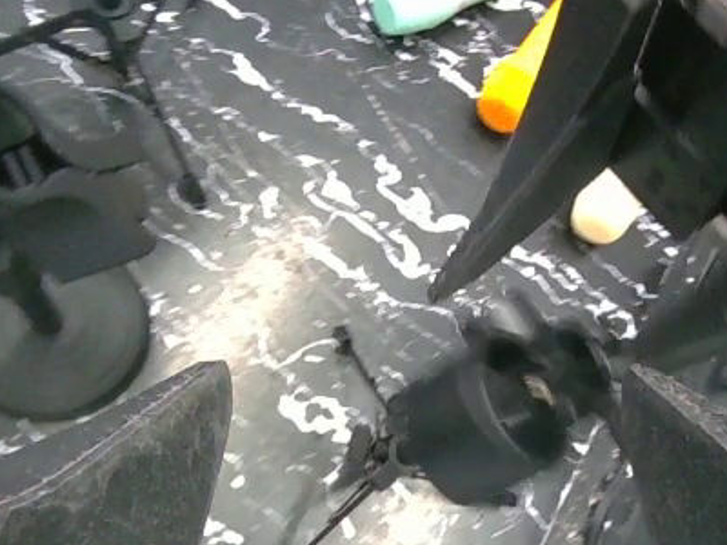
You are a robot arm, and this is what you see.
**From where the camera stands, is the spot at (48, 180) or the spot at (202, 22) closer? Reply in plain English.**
The spot at (48, 180) is closer.

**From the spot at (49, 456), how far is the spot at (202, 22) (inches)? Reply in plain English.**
Estimated: 19.5 in.

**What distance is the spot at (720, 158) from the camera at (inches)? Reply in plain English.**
Roughly 7.2 in.

